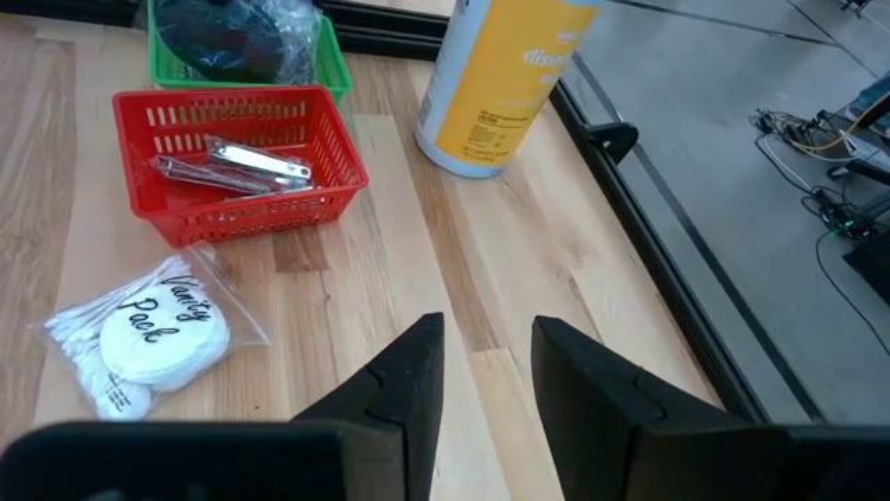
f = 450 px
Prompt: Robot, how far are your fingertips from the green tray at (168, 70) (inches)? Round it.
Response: around 15 in

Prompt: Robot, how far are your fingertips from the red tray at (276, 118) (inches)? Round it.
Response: around 13 in

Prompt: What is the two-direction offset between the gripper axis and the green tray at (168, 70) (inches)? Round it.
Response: left: 9 in, then up: 3 in

